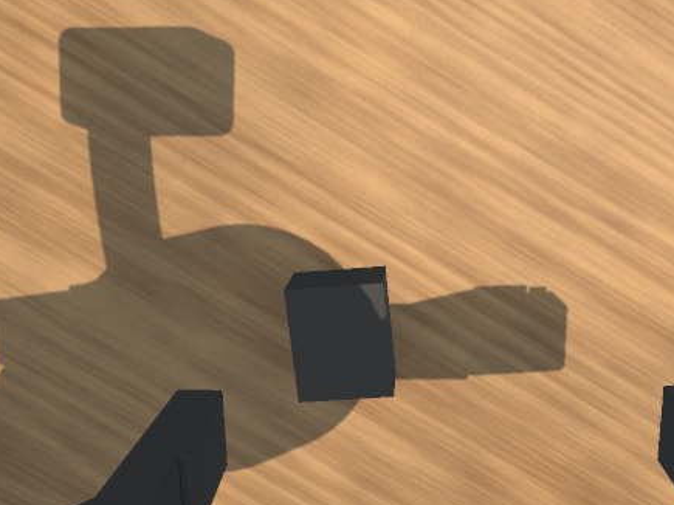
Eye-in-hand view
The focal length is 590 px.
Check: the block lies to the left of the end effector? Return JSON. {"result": true}
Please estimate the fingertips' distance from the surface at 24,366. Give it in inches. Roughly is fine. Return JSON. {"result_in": 6}
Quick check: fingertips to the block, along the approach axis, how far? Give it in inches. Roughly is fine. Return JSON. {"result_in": 2}
